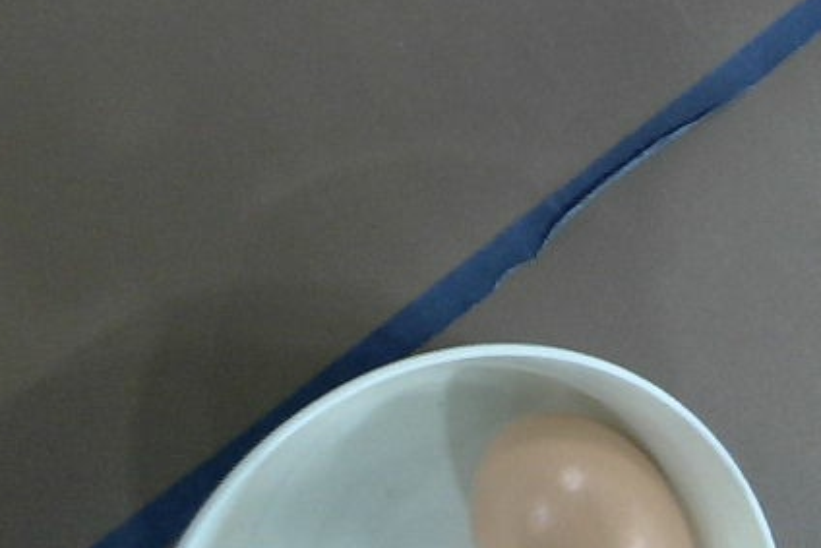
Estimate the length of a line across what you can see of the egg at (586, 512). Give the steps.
Physical size ≈ 4.4 cm
Edge pixels: (473, 512), (682, 512)
Size in pixels = 682 − 473 = 209 px
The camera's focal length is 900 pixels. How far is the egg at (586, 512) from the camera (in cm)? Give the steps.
Distance from the camera = focal length × physical size / size in pixels = 900 × 4.4 / 209 = 18.9 cm
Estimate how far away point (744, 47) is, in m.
0.232
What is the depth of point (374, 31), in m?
0.204
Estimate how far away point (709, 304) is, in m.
0.226
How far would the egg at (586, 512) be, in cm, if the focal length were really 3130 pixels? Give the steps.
Distance from the camera = focal length × physical size / size in pixels = 3130 × 4.4 / 209 = 65.9 cm
